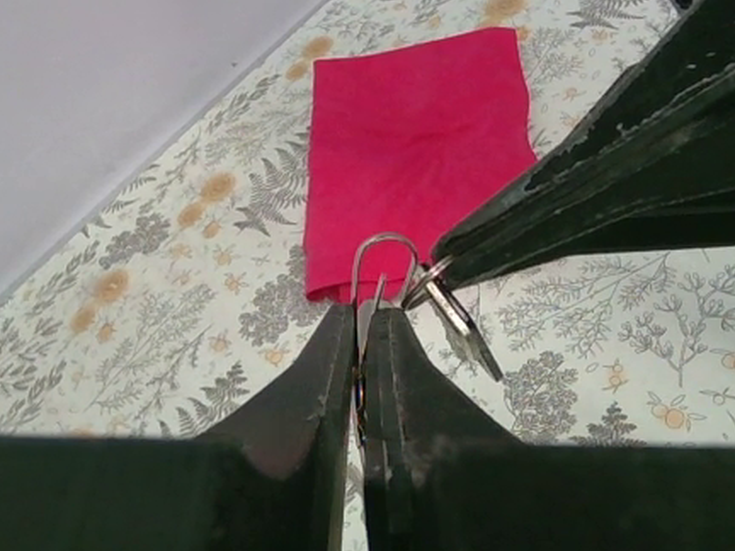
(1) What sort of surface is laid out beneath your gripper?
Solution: A pale surface with a botanical print
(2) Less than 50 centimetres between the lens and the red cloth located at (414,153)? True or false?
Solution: False
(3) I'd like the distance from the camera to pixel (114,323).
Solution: 63.7 centimetres
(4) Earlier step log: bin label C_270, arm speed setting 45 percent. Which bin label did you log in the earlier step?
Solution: The bin label logged was C_270.
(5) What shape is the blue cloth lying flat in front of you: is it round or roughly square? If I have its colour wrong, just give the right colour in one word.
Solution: Pink-red
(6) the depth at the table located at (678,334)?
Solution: 45.0 centimetres
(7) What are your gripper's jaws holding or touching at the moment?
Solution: They are at a thin, bent metal piece attached to a dark object.
